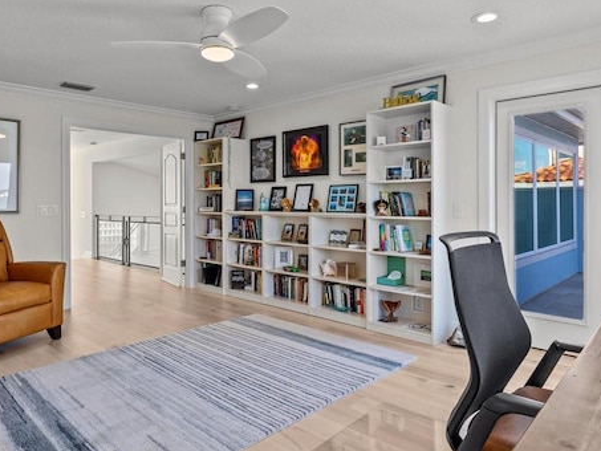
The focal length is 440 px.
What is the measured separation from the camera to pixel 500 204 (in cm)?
360

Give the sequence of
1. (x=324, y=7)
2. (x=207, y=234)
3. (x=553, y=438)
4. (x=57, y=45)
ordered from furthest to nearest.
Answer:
(x=207, y=234) → (x=57, y=45) → (x=324, y=7) → (x=553, y=438)

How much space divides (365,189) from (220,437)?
2.82 m

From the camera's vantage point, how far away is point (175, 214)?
5.99 m

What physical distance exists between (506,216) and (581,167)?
0.62 meters

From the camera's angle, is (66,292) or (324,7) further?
(66,292)

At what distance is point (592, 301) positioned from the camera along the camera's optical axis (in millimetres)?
3254

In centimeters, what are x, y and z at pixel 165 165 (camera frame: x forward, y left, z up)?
(619, 194, 87)

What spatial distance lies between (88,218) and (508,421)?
31.8 feet

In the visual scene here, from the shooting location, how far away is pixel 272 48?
10.7ft

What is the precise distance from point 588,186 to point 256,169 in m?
3.39

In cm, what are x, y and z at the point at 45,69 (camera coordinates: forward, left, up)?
(365, 220, 134)

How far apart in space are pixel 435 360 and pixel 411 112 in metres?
2.05

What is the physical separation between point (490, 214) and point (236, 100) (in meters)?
2.94

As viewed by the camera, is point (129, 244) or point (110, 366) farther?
point (129, 244)

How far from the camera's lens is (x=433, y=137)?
3575 millimetres

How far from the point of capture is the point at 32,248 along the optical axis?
4.35 m

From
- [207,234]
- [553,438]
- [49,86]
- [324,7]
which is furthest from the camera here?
[207,234]

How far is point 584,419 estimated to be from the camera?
849 mm

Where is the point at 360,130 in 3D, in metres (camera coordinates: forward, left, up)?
(4.38, -0.59, 0.95)

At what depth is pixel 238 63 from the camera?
277 cm

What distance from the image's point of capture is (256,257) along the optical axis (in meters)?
5.18

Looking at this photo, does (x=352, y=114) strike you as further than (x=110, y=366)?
Yes
